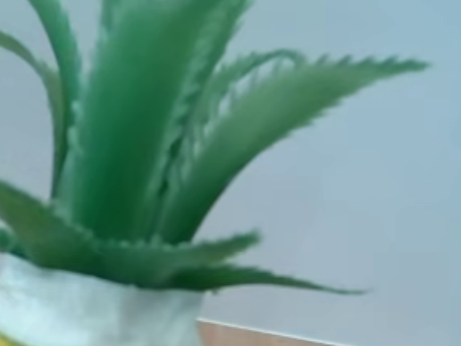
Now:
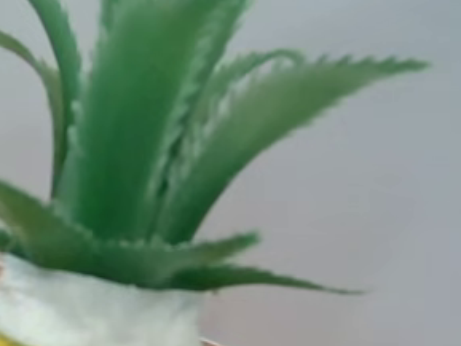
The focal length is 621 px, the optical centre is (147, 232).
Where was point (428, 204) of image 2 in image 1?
hidden
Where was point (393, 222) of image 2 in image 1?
hidden
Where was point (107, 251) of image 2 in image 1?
moved
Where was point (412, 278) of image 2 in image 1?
hidden
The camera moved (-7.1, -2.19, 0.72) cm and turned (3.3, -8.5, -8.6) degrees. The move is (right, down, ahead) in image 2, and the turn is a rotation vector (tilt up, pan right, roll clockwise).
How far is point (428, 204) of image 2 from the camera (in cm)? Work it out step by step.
Match in image 1: hidden, so can't triangulate
Depth by eye ≈ 24.0 cm
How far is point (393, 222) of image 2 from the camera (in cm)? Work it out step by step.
Match in image 1: hidden, so can't triangulate
Depth by eye ≈ 25.6 cm
